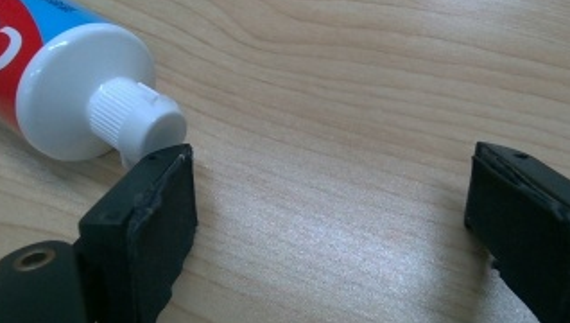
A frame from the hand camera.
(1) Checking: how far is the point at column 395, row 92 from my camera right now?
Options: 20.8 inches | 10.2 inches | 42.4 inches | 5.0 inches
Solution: 5.0 inches
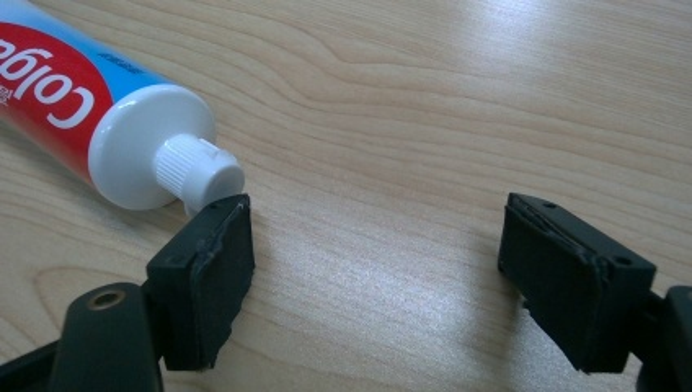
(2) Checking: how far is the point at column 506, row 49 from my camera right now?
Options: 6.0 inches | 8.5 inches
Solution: 6.0 inches
